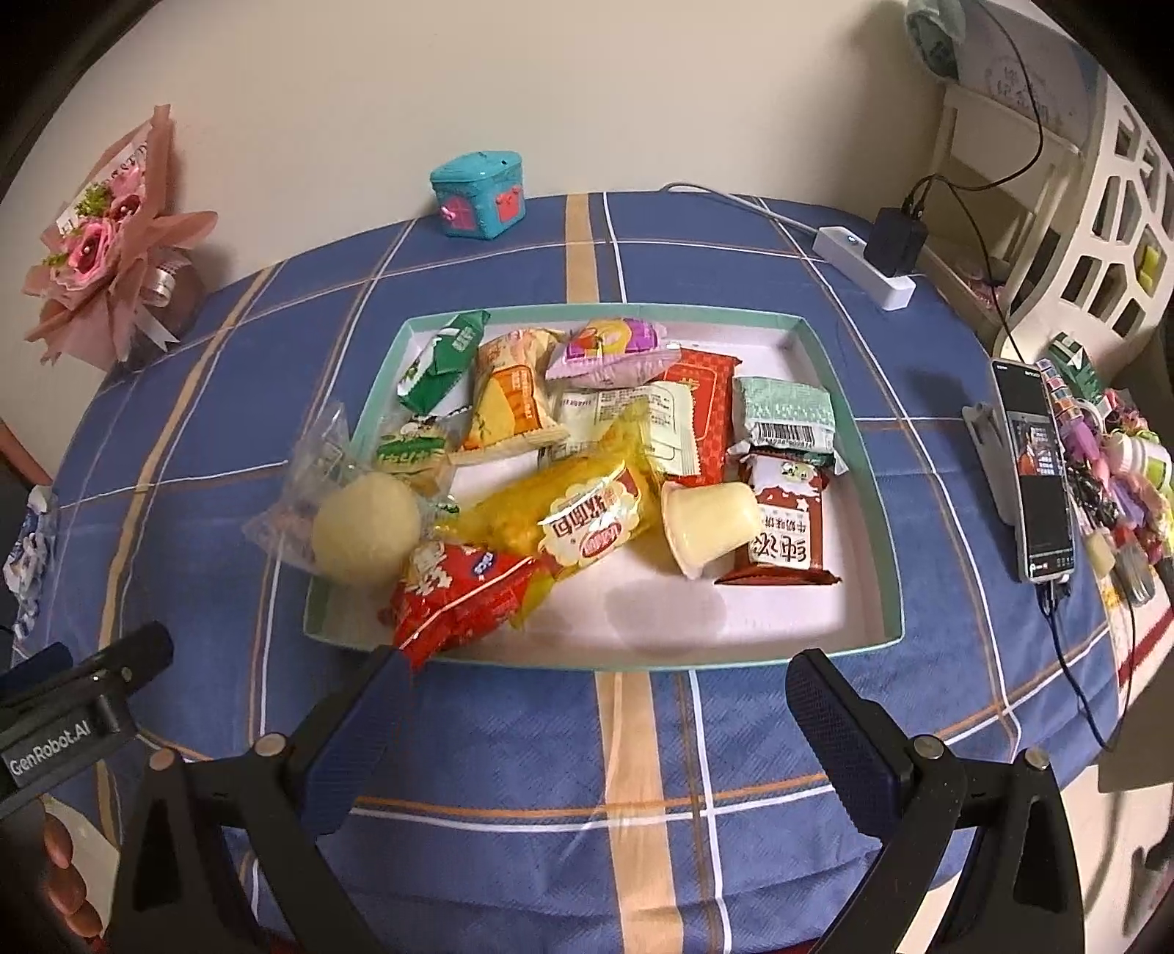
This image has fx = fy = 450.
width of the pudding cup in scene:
0.04 meters.
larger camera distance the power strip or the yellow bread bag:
The power strip.
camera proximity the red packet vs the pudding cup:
The red packet.
